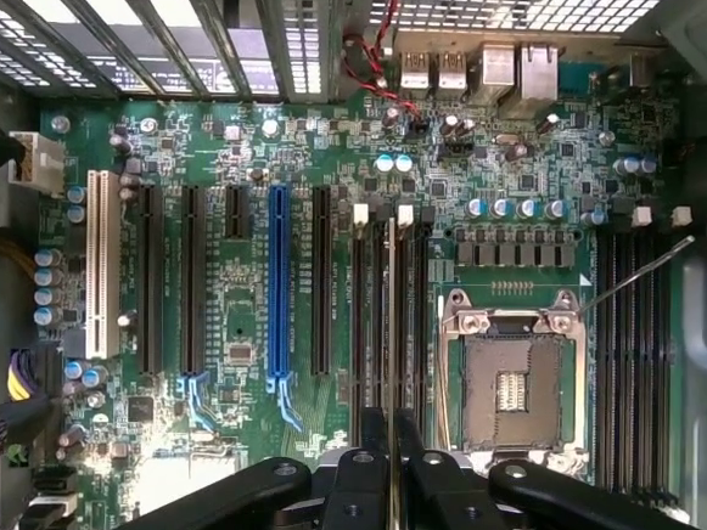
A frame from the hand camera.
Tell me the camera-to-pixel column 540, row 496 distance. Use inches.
3.6 inches
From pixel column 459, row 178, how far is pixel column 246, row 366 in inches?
5.5 inches
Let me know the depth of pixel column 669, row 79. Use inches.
9.7 inches
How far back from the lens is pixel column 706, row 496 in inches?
9.0 inches
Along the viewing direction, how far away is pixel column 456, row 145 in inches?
9.2 inches
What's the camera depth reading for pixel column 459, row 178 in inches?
9.5 inches
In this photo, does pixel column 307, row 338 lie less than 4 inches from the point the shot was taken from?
nope
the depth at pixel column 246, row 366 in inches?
9.2 inches
